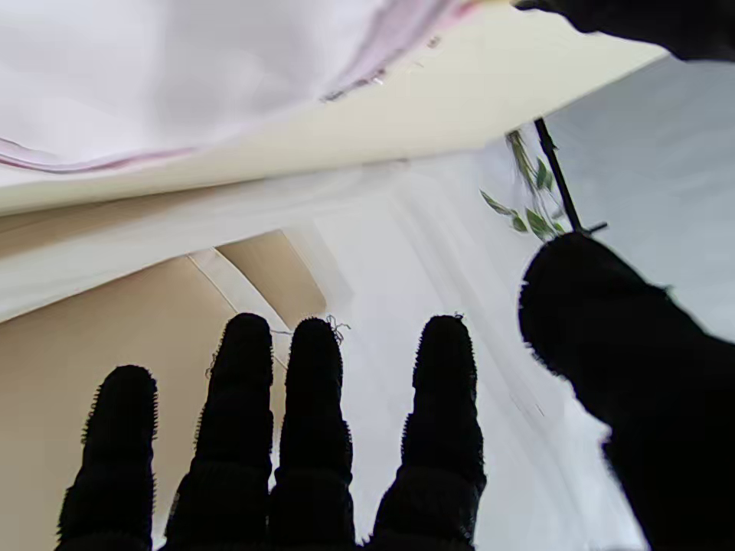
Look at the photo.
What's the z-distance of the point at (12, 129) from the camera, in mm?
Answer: Roughly 205 mm.
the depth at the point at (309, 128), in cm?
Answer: Roughly 40.0 cm.
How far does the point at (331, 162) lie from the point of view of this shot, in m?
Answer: Roughly 0.562 m.
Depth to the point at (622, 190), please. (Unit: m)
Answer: Roughly 1.052 m.
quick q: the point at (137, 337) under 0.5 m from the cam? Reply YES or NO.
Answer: YES.
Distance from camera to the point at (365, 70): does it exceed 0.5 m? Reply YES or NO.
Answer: NO.
